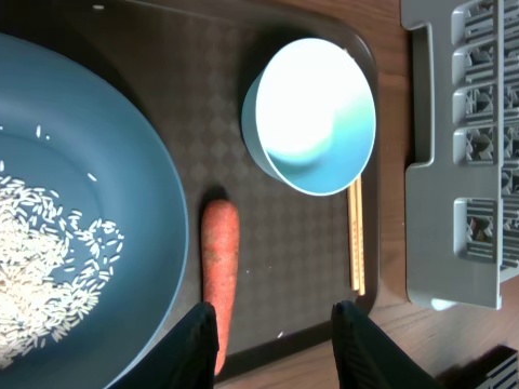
How far is the bowl near [309, 108] from where the picture was taken?
A. 46.3cm B. 31.1cm C. 20.9cm
B
How much more forward travel do the fingers need to be level with the carrot near [218, 233]?
A. 23.9cm B. 14.5cm C. 39.3cm
B
Are my fingertips within 9.5cm of the brown serving tray near [182, 52]?
A. No B. Yes
A
My hand camera: how far up or down to the bowl near [309, 108] from my aim?
0.4cm up
What lateral correction lines the TCP up with the bowl near [309, 108]?
A. 3.1cm left B. 3.1cm right
B
